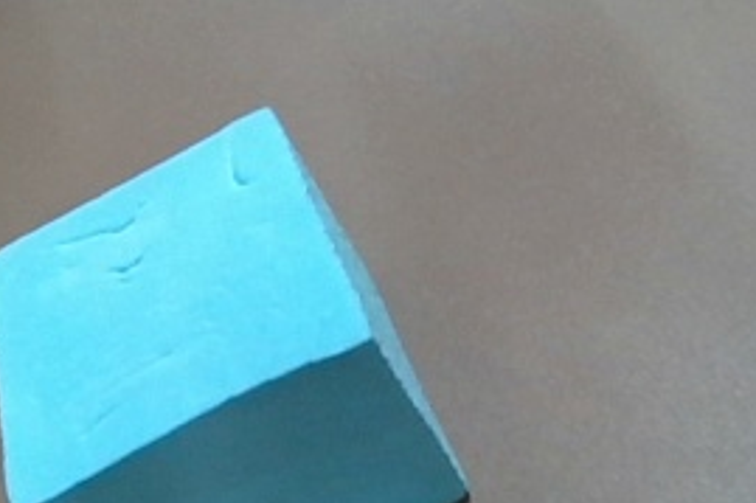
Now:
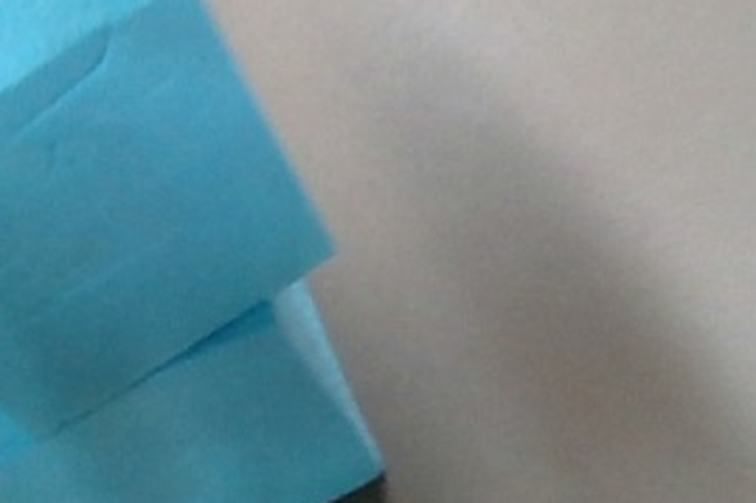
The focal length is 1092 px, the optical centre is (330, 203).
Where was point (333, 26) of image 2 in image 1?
[390, 7]
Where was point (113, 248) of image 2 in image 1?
moved
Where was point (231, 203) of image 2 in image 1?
moved
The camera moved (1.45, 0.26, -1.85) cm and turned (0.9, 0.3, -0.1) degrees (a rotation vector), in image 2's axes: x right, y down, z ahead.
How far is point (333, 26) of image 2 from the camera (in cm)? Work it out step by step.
In image 1: (390, 7)
Lens distortion: small
Corrected for the turn = (390, 7) rotated by (-0.9, -0.3, 0.1) degrees = (384, 25)
Parallax in x = 384 − 333 = 51 px
Pixels from centre = 384 − 330 = 54 px
Depth = (focal length × move right − pixels from centre × move ahead) ÷ parallax = (1092 × 1.45 − 54 × (-1.85)) ÷ 51 = (1583.4 − (-99.9)) ÷ 51 = 1683.3 ÷ 51 = 33.0 cm
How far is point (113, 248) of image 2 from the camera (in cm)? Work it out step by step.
In image 1: it moved, so can't triangulate
Estimated depth ≈ 15.8 cm
